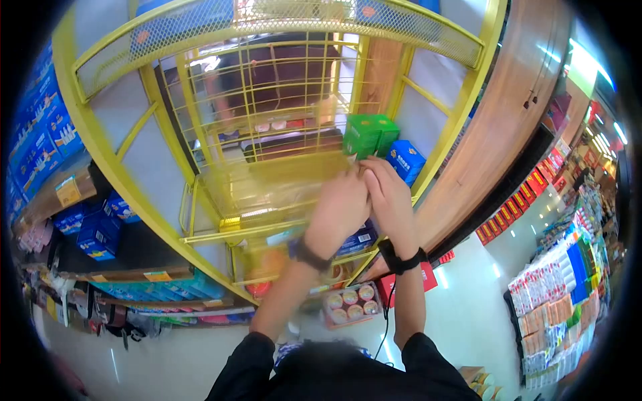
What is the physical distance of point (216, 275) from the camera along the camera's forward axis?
450mm

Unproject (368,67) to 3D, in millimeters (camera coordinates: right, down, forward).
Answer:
(139, -358, 476)

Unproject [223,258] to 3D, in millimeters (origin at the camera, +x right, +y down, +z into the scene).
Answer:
(-301, 197, 576)

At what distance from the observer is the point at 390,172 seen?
33.5cm

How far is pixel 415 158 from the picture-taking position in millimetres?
348

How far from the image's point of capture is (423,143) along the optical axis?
34.9cm

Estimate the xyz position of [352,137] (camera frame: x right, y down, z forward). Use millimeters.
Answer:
(71, -125, 417)

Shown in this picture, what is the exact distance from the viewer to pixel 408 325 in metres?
0.32

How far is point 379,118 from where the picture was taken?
16.24 inches

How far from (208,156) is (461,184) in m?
0.74

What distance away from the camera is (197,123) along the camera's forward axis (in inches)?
18.22

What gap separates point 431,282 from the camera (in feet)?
3.61

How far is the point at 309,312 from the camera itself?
120.0 centimetres
